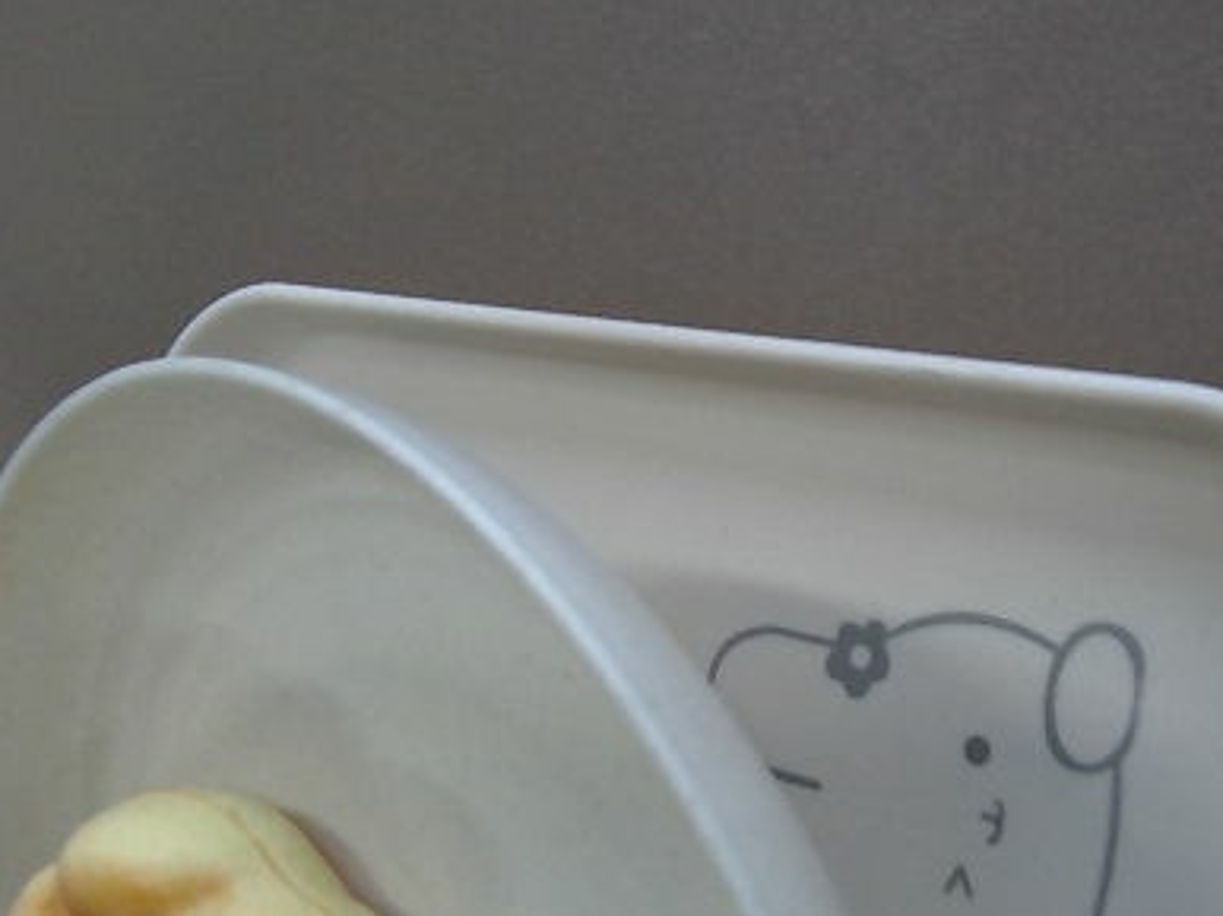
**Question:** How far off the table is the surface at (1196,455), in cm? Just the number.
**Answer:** 0.0

